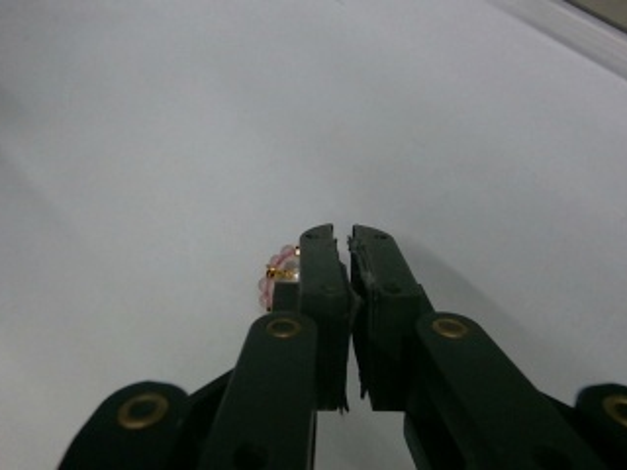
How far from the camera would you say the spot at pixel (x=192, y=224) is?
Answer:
Around 13.7 centimetres
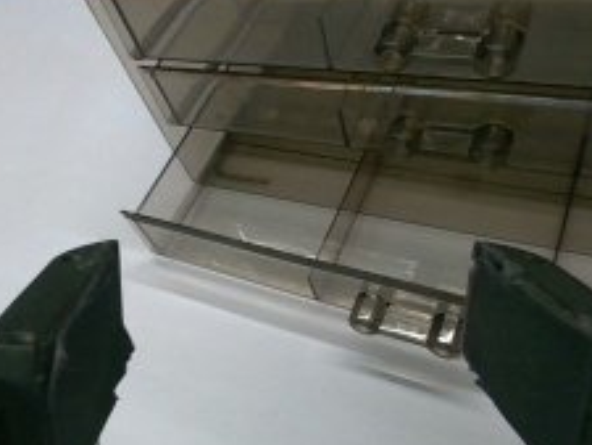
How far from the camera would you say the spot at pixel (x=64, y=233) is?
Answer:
Around 26.6 centimetres
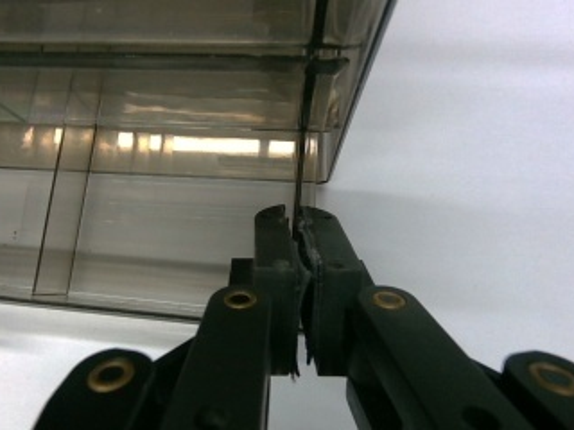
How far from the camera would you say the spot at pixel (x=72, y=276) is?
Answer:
Around 12.7 centimetres
